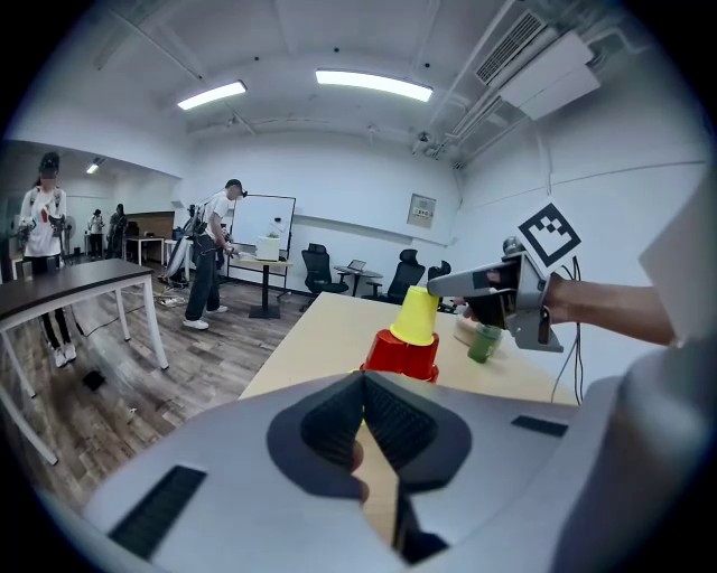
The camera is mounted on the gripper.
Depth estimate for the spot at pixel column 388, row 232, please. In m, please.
approximately 2.890 meters

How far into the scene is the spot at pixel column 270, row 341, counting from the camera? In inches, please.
approximately 61.7 inches

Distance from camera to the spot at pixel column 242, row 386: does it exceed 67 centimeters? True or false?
true

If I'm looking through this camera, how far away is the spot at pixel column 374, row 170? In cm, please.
approximately 258.5 centimeters

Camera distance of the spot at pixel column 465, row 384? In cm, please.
approximately 37.2 centimeters

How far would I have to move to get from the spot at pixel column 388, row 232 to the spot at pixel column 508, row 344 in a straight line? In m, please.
approximately 2.577 meters

